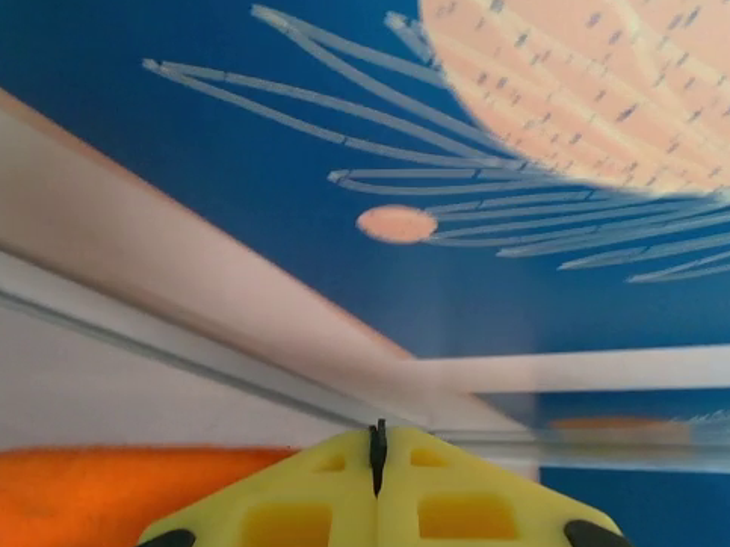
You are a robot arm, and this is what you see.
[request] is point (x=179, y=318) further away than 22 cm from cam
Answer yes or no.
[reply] yes
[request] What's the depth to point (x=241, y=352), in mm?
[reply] 491
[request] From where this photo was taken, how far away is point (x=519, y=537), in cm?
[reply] 6.5
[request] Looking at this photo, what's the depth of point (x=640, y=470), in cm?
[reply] 74.8
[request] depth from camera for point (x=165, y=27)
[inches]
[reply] 6.5
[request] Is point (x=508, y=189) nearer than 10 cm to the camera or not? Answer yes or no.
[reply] no
